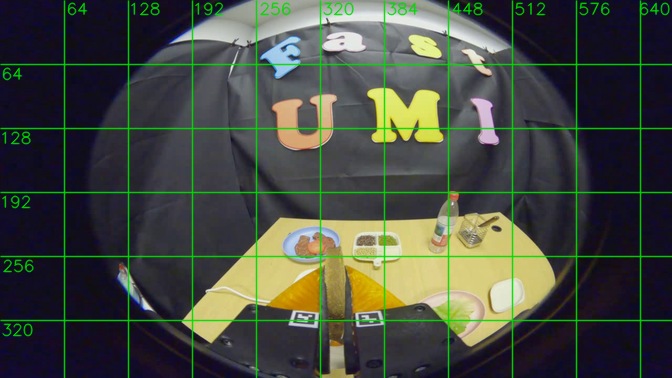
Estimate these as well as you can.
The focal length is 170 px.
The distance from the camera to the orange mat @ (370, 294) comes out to 9.0 centimetres.
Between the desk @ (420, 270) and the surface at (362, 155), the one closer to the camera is the desk @ (420, 270).
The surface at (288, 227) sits 70.3 centimetres from the camera.
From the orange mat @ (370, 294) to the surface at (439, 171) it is 81.1 centimetres.
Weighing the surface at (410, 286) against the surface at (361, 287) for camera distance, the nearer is the surface at (361, 287).
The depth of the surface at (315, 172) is 79.1 centimetres.
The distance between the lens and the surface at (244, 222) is 80.3 centimetres.
